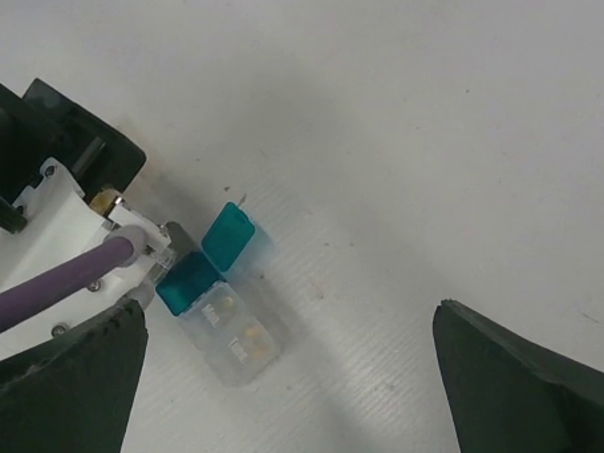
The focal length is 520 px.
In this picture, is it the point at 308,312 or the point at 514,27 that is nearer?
the point at 308,312

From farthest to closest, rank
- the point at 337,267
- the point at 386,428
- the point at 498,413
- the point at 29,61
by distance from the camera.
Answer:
1. the point at 29,61
2. the point at 337,267
3. the point at 386,428
4. the point at 498,413

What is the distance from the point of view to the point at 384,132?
0.36 metres

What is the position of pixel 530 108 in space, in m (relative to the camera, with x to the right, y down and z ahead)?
(0.149, -0.077, 0.342)

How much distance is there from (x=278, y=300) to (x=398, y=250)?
0.08 m

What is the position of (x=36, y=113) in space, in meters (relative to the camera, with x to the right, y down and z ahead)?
(-0.117, -0.050, 0.227)

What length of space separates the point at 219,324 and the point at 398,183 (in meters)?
0.15

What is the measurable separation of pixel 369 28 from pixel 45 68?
0.937ft

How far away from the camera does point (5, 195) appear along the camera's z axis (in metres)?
0.21

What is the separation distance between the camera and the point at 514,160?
332 mm

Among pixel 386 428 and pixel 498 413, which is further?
pixel 386 428

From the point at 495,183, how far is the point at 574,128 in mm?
61

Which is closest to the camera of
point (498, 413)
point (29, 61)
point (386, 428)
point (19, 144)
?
point (498, 413)

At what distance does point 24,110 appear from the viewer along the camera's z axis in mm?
231

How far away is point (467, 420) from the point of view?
12.0 cm

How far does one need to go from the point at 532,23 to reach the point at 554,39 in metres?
0.02

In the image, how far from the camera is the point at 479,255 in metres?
0.32

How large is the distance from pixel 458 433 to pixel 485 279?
0.20 m

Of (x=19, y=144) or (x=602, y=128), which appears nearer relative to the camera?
(x=19, y=144)

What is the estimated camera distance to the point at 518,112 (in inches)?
13.49

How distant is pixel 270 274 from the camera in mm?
342

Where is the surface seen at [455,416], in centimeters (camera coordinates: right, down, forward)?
(3.9, 4.8, 12.9)

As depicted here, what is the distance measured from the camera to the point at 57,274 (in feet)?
0.37
